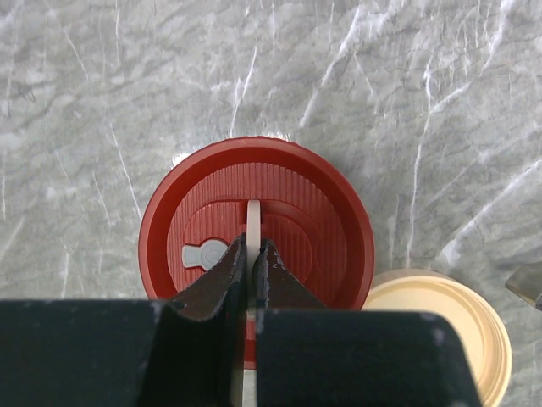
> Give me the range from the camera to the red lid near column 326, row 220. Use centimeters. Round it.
Around 16 centimeters
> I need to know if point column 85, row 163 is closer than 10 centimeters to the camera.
Nope
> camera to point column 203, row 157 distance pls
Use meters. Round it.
Around 0.15 meters
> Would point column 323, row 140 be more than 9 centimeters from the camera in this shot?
Yep
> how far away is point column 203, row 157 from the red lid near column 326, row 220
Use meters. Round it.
Around 0.07 meters
